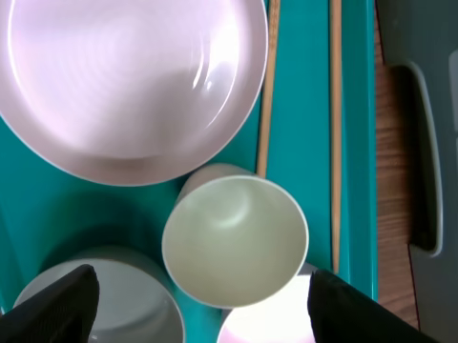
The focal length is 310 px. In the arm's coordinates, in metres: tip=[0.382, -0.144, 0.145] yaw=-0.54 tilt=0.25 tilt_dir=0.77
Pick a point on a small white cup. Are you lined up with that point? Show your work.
Small white cup: at (235, 237)
Going straight down, the gripper lands at: (193, 186)
Offset right in the picture ≈ 0.032 m
Offset up in the picture ≈ -0.045 m
Picture right, in the arm's axes = (cos(yaw), sin(yaw)) = (cos(-0.54), sin(-0.54)) = (0.858, -0.514)
Picture up, in the arm's axes = (-sin(yaw), cos(yaw)) = (0.514, 0.858)
Move = offset right × picture right + offset up × picture up = 0.032 × (0.858, -0.514) + (-0.045) × (0.514, 0.858) = (0.004, -0.055) m
Target = tip + move = (0.382, -0.144) + (0.004, -0.055) = (0.386, -0.199) m
Distance to move = √(0.004² + (-0.055)²) = 0.055 m
Lined up (within 0.02 m)? 0.055 ≥ 0.02, so no
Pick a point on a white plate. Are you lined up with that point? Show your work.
White plate: at (118, 77)
Going straight down, the gripper lands at: (193, 186)
Offset right in the picture ≈ -0.053 m
Offset up in the picture ≈ 0.072 m
Picture right, in the arm's axes = (cos(yaw), sin(yaw)) = (cos(-0.54), sin(-0.54)) = (0.858, -0.514)
Picture up, in the arm's axes = (-sin(yaw), cos(yaw)) = (0.514, 0.858)
Move = offset right × picture right + offset up × picture up = -0.053 × (0.858, -0.514) + 0.072 × (0.514, 0.858) = (-0.008, 0.089) m
Target = tip + move = (0.382, -0.144) + (-0.008, 0.089) = (0.374, -0.055) m
Distance to move = √((-0.008)² + 0.089²) = 0.089 m
Lined up (within 0.02 m)? 0.089 ≥ 0.02, so no
